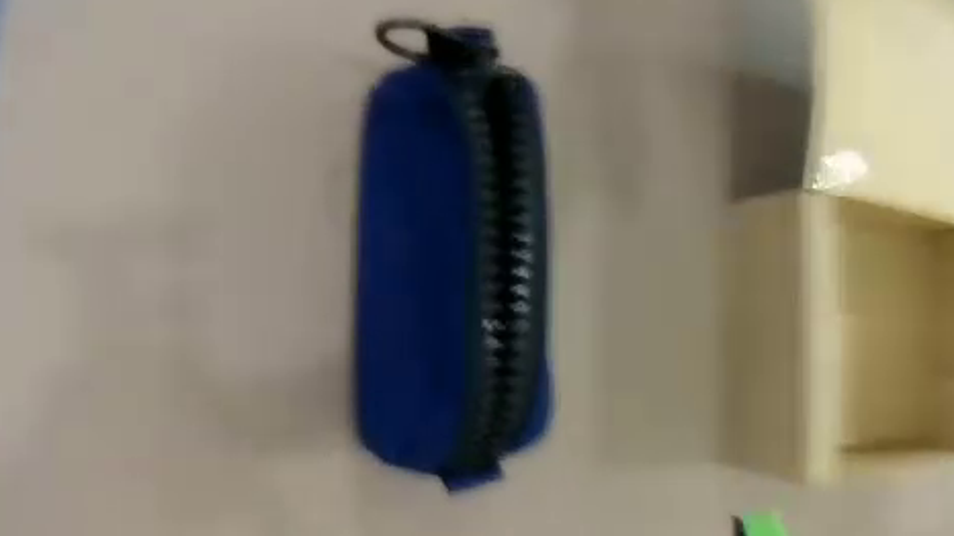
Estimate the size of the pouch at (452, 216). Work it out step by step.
Physical size ≈ 21.6 cm
Edge pixels: (452, 27), (452, 489)
Apparent size = 489 - 27 = 462 px
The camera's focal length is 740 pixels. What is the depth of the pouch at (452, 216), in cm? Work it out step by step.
Distance from the camera = focal length × physical size / apparent size = 740 × 21.6 / 462 = 34.6 cm
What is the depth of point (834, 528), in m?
0.556
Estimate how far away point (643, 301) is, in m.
0.472
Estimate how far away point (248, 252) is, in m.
0.369
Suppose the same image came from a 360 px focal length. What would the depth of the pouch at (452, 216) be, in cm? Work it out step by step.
Distance from the camera = focal length × physical size / apparent size = 360 × 21.6 / 462 = 16.8 cm
